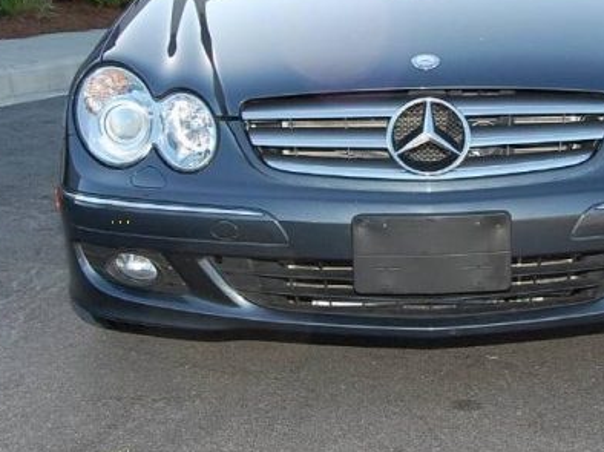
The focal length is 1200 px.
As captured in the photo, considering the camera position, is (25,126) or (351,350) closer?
(351,350)

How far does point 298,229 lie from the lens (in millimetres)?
2747

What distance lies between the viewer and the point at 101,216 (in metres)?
2.92

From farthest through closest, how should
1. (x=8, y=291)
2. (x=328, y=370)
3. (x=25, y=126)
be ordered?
(x=25, y=126) → (x=8, y=291) → (x=328, y=370)

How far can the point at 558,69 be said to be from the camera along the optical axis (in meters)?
2.86

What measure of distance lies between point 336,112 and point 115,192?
56 cm

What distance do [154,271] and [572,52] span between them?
3.82 feet

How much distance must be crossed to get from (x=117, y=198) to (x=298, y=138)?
0.45 m

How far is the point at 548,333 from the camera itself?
2.82m

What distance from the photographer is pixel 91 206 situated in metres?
2.94

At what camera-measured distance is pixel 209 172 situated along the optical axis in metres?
2.84

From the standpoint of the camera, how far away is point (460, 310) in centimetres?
280

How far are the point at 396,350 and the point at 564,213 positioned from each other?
88cm

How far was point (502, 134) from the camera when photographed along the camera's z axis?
2.79 meters

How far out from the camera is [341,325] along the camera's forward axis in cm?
282

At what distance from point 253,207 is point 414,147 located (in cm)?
40

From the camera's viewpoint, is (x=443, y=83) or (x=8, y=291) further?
(x=8, y=291)

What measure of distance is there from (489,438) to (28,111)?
544 cm

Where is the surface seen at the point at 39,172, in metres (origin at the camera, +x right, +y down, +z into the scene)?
(-1.25, -0.26, 5.85)

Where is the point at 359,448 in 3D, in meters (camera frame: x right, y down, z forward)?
(0.14, 0.52, 2.84)

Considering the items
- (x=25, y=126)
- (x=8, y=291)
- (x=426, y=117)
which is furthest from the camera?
(x=25, y=126)

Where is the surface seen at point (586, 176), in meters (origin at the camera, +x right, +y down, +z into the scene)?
(0.66, -0.11, 2.73)

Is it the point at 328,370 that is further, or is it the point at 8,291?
the point at 8,291
